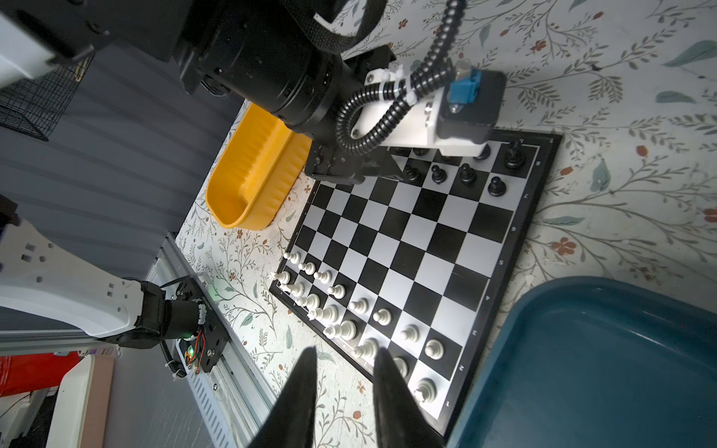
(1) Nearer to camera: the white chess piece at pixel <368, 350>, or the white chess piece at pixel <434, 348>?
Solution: Closer: the white chess piece at pixel <434, 348>
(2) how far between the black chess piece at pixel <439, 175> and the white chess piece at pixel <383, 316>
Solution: It's about 15.6 centimetres.
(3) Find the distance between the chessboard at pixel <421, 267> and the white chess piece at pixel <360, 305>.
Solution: It's about 7.8 centimetres.
